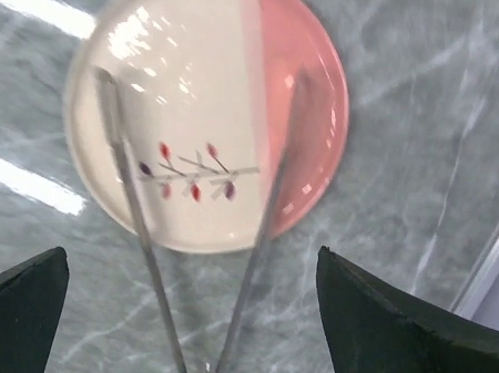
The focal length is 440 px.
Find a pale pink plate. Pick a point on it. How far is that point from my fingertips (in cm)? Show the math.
Where the fingertips would meet: at (188, 259), depth ~ 14.9 cm
Pale pink plate: at (204, 42), depth ~ 32.0 cm
Ahead = object depth - fingertip depth = 32.0 - 14.9 = 17.1 cm
Right of the fingertips ~ 0.5 cm
Down from the fingertips ~ -13.8 cm
Total distance = sqrt(ahead**2 + right**2 + down**2) = sqrt(17.1**2 + 0.5**2 + (-13.8)**2) = 22.0 cm
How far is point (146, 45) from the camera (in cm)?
32.2
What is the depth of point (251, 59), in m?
0.320
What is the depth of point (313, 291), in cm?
35.6
